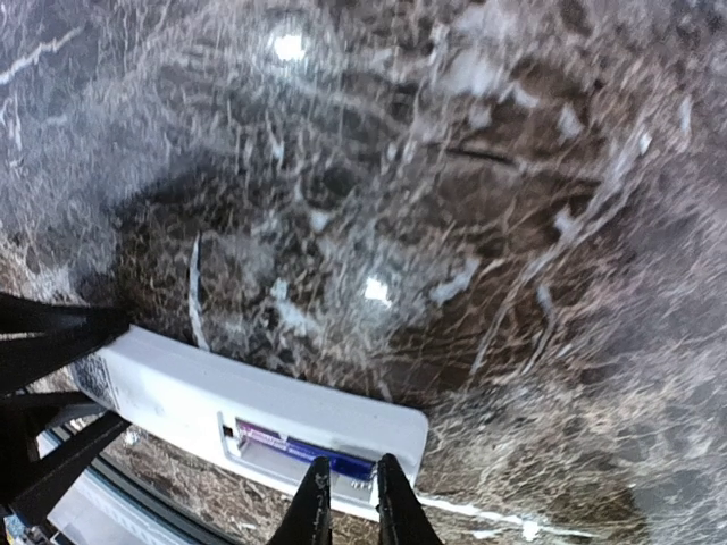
- For the log: distance between the point at (369, 387) and the point at (373, 116)? Measure in cm. Don't use digits.
- eight centimetres
- distance camera the point at (385, 290)
Measure in cm. Don't use digits.
- ten centimetres
- Find how much deeper the point at (304, 405) is than the point at (609, 169) in this image. Measure in cm. Don't use digits.
- three centimetres
- Which is the more distant of the point at (369, 387) and the point at (495, 74)?
- the point at (369, 387)
- Taking depth into account, what's the distance between the point at (609, 169) and the point at (304, 405)? Measure in cm. Don't use digits.
- ten centimetres
- Is the point at (225, 295) or is the point at (373, 116) the farther one from the camera?
- the point at (225, 295)
